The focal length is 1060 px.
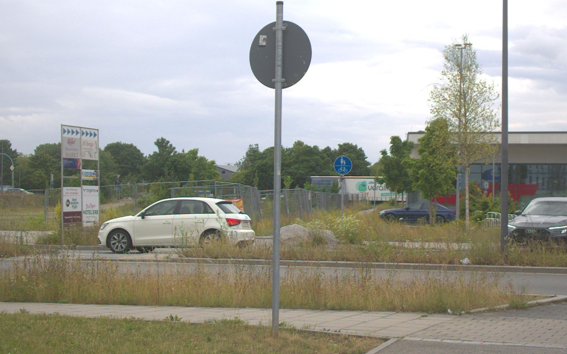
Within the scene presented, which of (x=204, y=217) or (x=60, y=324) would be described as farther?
(x=204, y=217)

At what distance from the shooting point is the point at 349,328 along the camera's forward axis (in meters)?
10.6

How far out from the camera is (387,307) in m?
12.7

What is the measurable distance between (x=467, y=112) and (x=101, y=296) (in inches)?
934

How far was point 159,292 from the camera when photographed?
1385cm

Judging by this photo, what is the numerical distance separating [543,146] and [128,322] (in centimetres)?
7075

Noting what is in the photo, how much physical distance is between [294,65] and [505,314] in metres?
4.96

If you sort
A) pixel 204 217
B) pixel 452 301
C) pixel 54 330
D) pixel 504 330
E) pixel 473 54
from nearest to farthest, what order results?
pixel 54 330, pixel 504 330, pixel 452 301, pixel 204 217, pixel 473 54

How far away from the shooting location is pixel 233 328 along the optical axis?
32.2 feet

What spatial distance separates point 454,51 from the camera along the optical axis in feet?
117

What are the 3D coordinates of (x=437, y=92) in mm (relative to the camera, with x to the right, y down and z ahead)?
(5207, -2856, 35921)

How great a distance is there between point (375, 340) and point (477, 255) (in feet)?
36.3

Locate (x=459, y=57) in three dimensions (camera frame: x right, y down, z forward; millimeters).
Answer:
(5926, -3991, 35743)

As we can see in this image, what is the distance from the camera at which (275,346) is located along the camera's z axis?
8.98 meters

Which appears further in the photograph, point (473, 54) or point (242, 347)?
point (473, 54)

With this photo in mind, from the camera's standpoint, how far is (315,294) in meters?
13.1

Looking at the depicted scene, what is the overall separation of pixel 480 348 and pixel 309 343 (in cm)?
148

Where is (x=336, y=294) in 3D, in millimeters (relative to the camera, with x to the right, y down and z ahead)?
(656, 1442, 13091)

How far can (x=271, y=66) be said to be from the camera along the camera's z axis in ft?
30.6

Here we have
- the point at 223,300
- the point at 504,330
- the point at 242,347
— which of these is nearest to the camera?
the point at 242,347

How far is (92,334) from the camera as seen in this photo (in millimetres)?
9513

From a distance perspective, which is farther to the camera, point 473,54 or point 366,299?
point 473,54

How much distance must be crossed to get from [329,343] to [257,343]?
738 mm
